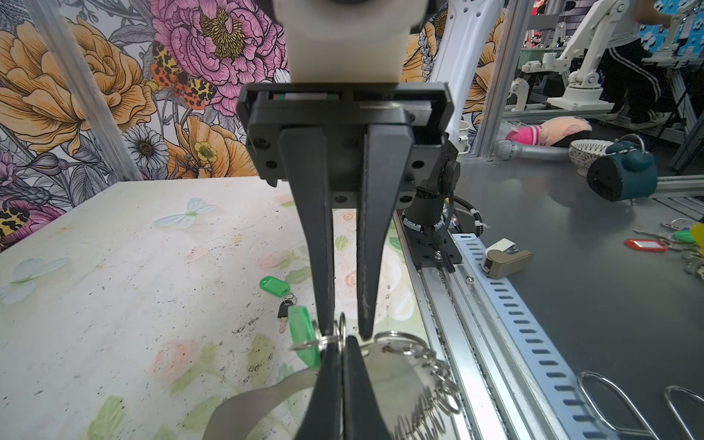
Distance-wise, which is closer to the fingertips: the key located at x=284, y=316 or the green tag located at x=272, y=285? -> the key
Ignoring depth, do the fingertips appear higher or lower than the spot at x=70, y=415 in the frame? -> higher
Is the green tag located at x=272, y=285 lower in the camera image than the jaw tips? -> no
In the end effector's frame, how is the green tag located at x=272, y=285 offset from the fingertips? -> left 10.2 cm, down 15.6 cm, forward 20.7 cm
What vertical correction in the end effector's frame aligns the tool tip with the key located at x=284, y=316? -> down 16.0 cm
